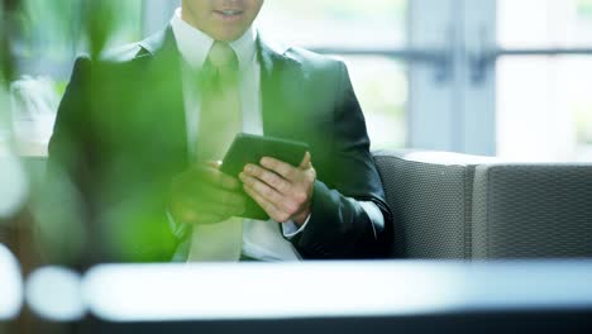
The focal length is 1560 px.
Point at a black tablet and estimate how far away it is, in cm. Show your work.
Location: (254, 154)
Endpoints: (233, 176), (286, 139)
Span in the image = √((286 - 233)² + (176 - 139)²) = 65 px
Real span ≈ 10.5 cm
Depth = focal length · real span / span in the image = 1560 · 10.5 / 65 = 252.0 cm
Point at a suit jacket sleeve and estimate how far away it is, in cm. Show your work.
Location: (345, 189)
Endpoints: (343, 257), (345, 67)
Span in the image = √((345 - 343)² + (257 - 67)²) = 190 px
Real span ≈ 33.9 cm
Depth = focal length · real span / span in the image = 1560 · 33.9 / 190 = 278.3 cm
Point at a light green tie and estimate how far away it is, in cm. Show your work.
Location: (216, 146)
Endpoints: (216, 259), (222, 42)
Span in the image = √((222 - 216)² + (259 - 42)²) = 217 px
Real span ≈ 37.3 cm
Depth = focal length · real span / span in the image = 1560 · 37.3 / 217 = 268.1 cm
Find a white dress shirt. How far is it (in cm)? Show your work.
Location: (252, 123)
Endpoints: (178, 9), (287, 259)
Span in the image = √((287 - 178)² + (259 - 9)²) = 273 px
Real span ≈ 48.7 cm
Depth = focal length · real span / span in the image = 1560 · 48.7 / 273 = 278.3 cm
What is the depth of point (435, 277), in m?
1.206
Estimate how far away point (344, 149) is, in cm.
288.8
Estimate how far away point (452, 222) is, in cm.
270.3
